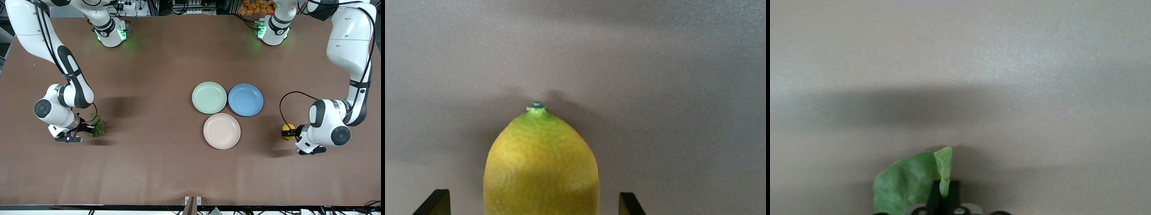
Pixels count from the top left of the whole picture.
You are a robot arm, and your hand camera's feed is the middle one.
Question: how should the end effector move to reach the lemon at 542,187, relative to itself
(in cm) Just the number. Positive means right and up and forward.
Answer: [+0.6, +2.5, -3.4]

